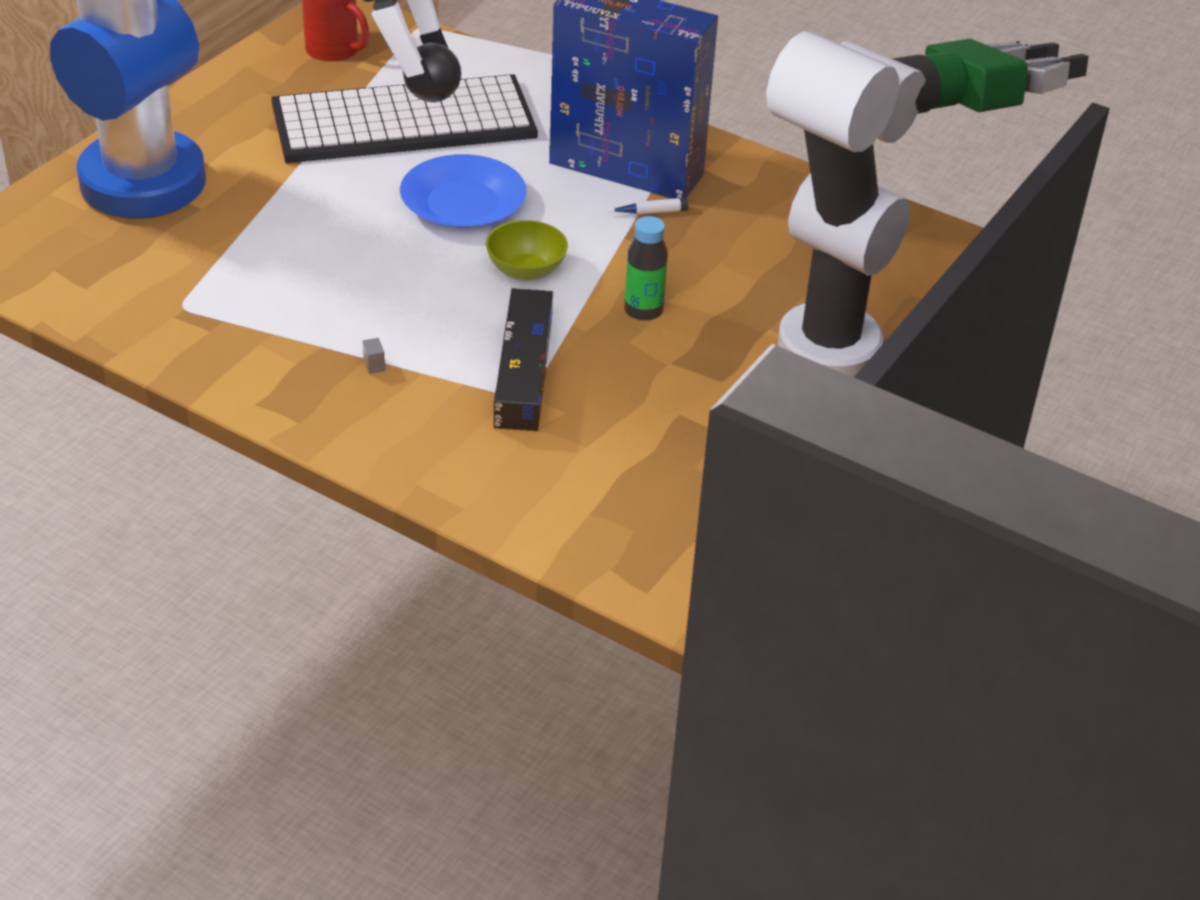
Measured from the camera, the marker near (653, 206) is 2.2 m away.
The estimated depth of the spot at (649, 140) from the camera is 2.2 m.
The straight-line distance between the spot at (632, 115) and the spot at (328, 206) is 0.4 m.
